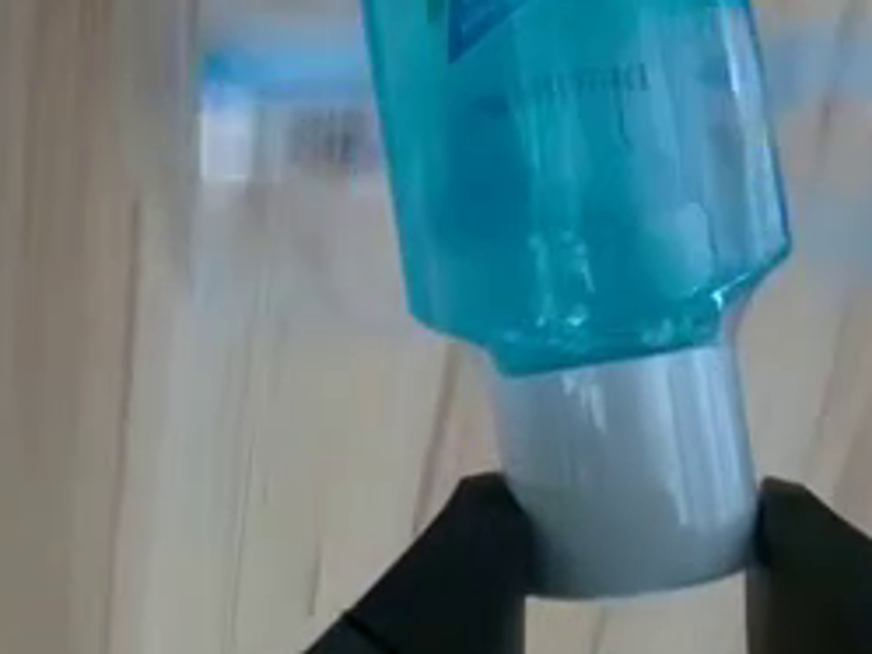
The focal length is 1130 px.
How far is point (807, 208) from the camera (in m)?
0.324
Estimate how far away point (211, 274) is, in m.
0.257
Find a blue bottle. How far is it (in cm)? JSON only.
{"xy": [590, 218], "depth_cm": 9.0}
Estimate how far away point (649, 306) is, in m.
0.091
